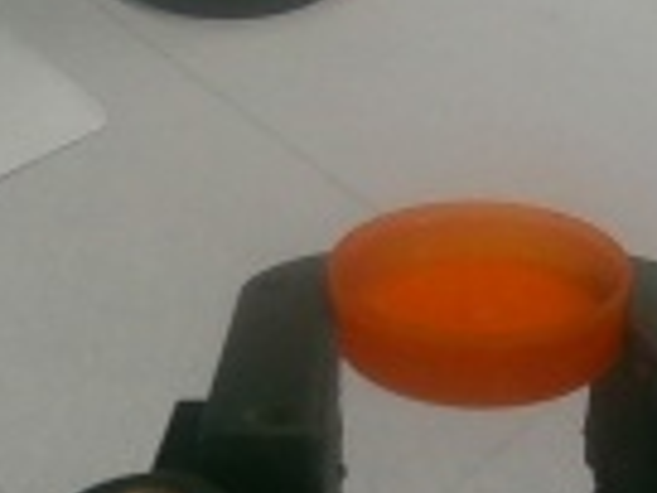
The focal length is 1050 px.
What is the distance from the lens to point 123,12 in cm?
26.7

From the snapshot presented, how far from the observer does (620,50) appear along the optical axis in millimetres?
262

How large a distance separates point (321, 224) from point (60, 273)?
0.05 metres

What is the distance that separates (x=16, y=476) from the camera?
169mm

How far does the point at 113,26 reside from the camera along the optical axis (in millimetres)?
262

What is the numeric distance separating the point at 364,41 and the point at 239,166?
2.22 inches

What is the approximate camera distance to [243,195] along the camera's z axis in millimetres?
219

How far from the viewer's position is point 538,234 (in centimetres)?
10.9

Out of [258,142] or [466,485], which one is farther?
[258,142]

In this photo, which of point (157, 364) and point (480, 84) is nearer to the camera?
point (157, 364)

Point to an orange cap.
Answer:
(475, 297)

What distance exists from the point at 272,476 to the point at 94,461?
0.11m

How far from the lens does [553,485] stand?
0.17 meters

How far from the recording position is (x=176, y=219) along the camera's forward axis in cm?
21.3

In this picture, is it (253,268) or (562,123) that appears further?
(562,123)

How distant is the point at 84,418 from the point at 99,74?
99 mm

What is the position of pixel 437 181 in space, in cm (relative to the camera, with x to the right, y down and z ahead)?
(2.3, -1.4, 22.4)

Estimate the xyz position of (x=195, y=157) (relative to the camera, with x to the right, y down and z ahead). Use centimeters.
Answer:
(-2.8, -1.9, 22.8)
